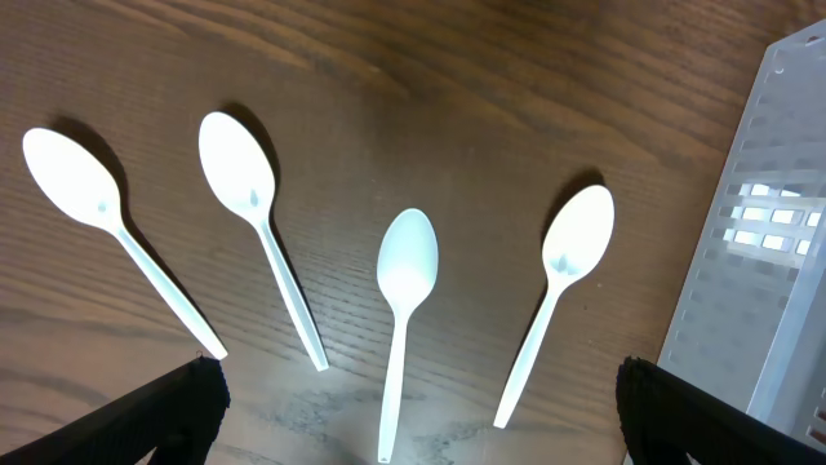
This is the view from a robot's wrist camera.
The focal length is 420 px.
Determine the lateral and vertical displacement of the end effector required to align it with the white plastic spoon seen at (234, 159) in the end effector's frame. Measure in millimeters.
=> left: 105, up: 4
How far to go forward till I'm level with the white plastic spoon seen at (234, 159), in millimeters? Number only.
=> 165
